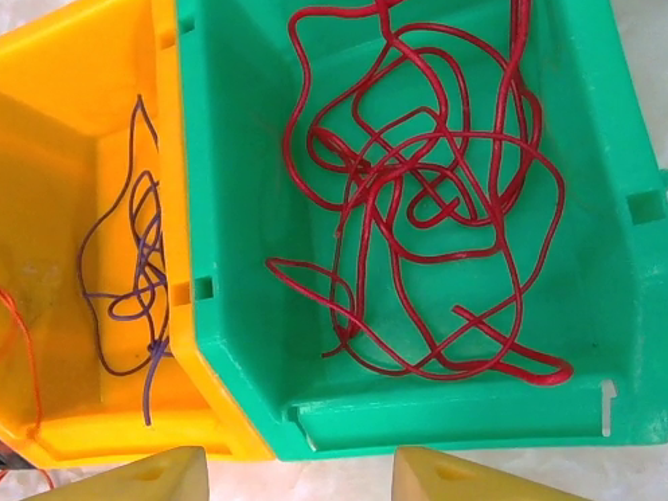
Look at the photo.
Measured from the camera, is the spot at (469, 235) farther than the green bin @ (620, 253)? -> Yes
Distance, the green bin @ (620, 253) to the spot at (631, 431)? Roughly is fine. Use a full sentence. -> The 3D distance between the green bin @ (620, 253) and the spot at (631, 431) comes to 55 mm.
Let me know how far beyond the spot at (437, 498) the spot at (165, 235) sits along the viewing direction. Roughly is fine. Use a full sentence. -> Taking the spot at (437, 498) as the reference, the spot at (165, 235) is farther away by 93 mm.
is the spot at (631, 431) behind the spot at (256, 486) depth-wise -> No
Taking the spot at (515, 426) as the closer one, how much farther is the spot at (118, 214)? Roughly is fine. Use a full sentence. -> From the viewpoint, the spot at (118, 214) is farther than the spot at (515, 426) by approximately 113 mm.
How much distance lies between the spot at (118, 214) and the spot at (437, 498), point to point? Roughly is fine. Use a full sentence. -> Going straight from the spot at (118, 214) to the spot at (437, 498) covers 241 mm.
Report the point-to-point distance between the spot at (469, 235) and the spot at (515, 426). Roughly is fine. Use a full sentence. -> The vector from the spot at (469, 235) to the spot at (515, 426) has a length of 75 mm.
